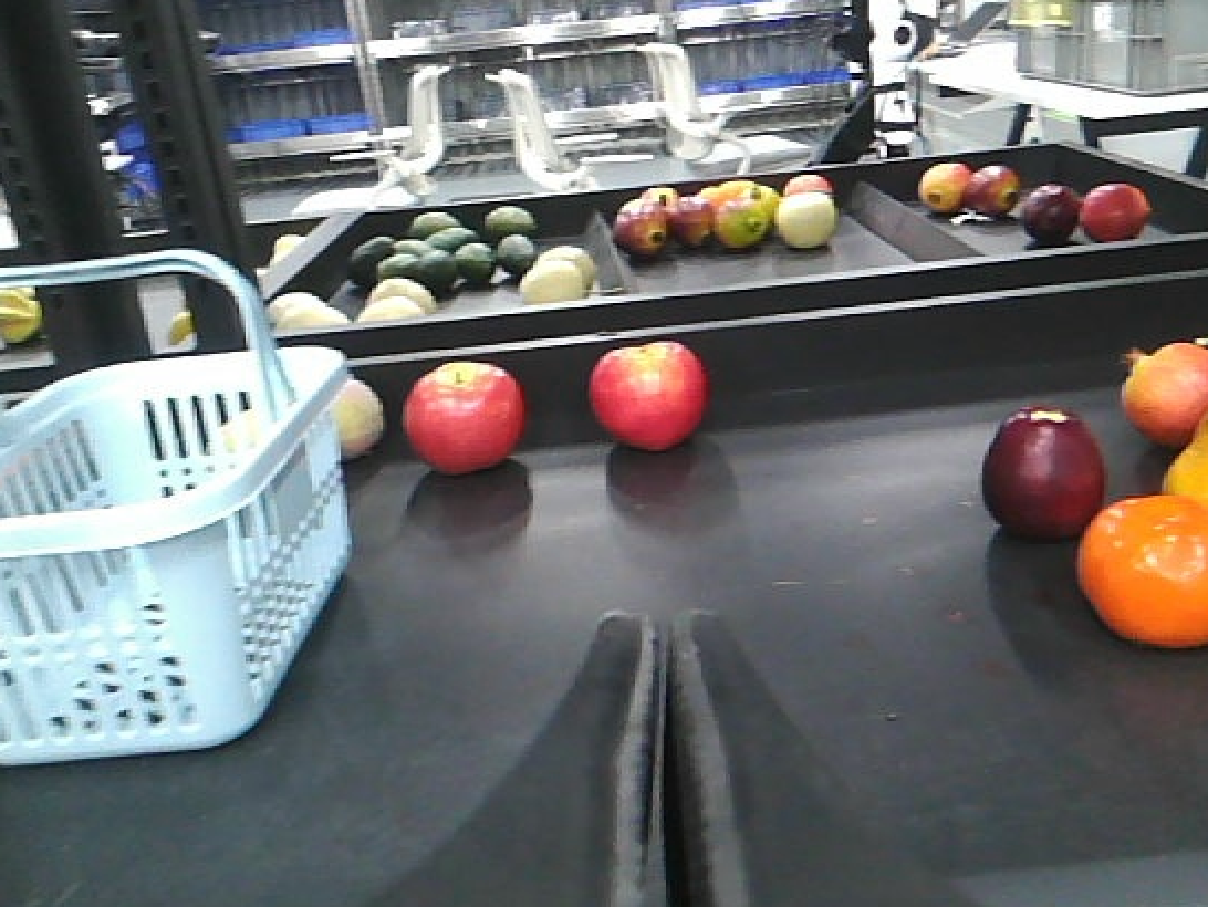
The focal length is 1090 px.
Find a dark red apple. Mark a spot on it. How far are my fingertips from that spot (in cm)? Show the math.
Where the fingertips would meet: pixel (660, 696), depth ≈ 12.0 cm
Dark red apple: pixel (1043, 472), depth ≈ 68.4 cm
Forward = object depth - fingertip depth = 68.4 - 12.0 = 56.4 cm
Right of the fingertips ≈ 23.9 cm
Down from the fingertips ≈ 0.0 cm
Total distance = √(forward² + right² + down²) = √(56.4² + 23.9² + 0.0²) = 61.3 cm
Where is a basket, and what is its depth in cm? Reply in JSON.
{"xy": [158, 538], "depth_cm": 51.4}
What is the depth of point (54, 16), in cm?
97.0
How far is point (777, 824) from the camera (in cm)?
7.7
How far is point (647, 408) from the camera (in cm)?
89.4
